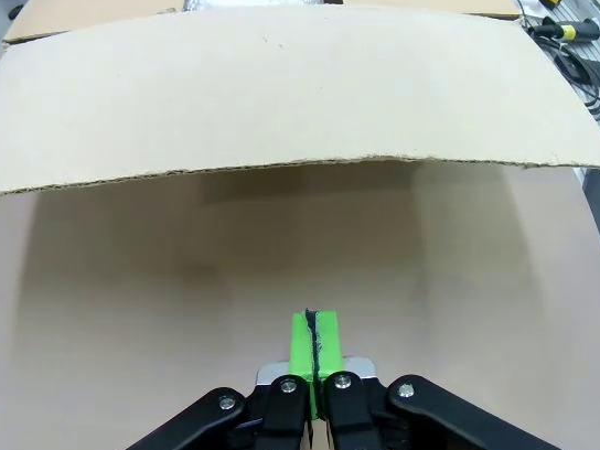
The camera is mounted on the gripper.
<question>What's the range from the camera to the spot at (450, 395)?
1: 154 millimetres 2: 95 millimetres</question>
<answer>2</answer>
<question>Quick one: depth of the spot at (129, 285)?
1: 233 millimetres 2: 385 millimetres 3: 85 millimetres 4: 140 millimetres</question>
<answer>1</answer>
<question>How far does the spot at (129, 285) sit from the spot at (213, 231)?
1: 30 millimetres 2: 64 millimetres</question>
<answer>2</answer>
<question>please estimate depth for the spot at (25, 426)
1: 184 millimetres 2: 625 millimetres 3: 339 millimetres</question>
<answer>1</answer>
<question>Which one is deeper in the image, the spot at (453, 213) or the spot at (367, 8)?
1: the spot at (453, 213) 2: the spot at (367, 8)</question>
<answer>1</answer>
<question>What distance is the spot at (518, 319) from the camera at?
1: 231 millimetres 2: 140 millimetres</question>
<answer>1</answer>
